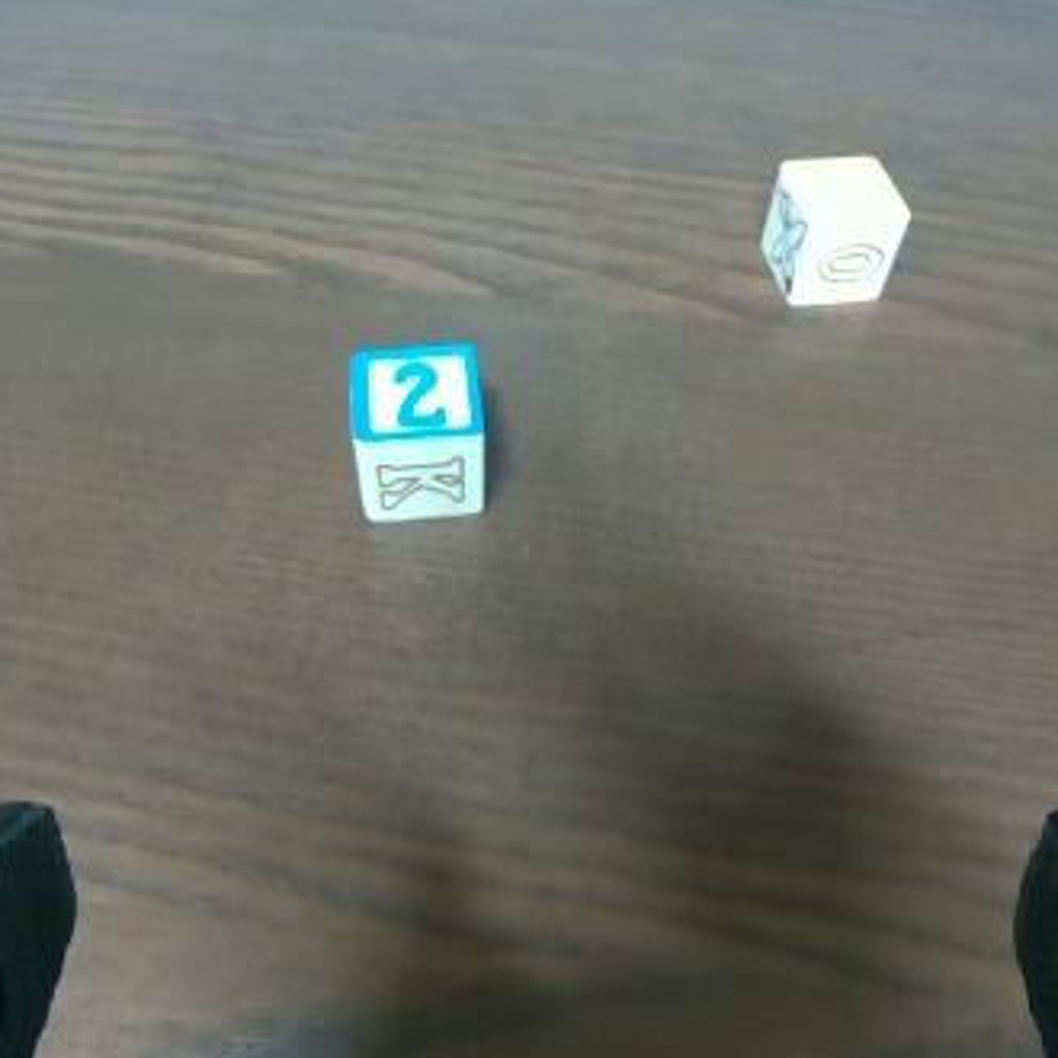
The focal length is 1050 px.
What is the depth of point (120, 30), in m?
0.392
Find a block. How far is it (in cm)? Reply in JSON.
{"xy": [838, 219], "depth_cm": 29.0}
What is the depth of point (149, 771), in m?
0.216
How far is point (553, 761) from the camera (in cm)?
22.1
